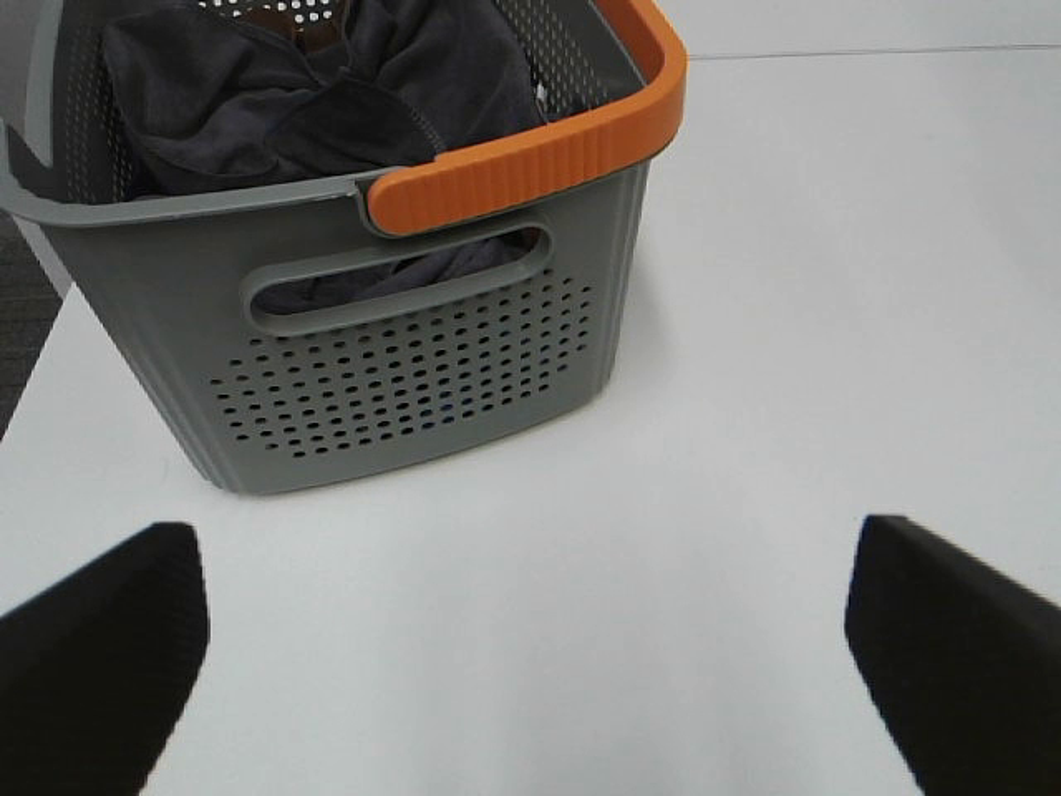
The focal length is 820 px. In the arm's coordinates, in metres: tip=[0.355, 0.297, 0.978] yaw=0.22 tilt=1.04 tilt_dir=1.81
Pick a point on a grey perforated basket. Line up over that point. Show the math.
Grey perforated basket: at (415, 382)
Where the gripper would land: below the image
Error right in the image ≈ -0.052 m
Error up in the image ≈ 0.172 m
Image right, in the arm's axes = (cos(yaw), sin(yaw)) = (cos(0.22), sin(0.22)) = (0.976, 0.218)
Image up, in the arm's axes = (-sin(yaw), cos(yaw)) = (-0.218, 0.976)
Move = error right × image right + error up × image up = -0.052 × (0.976, 0.218) + 0.172 × (-0.218, 0.976) = (-0.088, 0.157) m
New position = tip + move = (0.355, 0.297) + (-0.088, 0.157) = (0.267, 0.454) m
Distance to move = √((-0.088)² + 0.157²) = 0.180 m
Lined up already (within 0.02 m)? 0.180 ≥ 0.02, so no
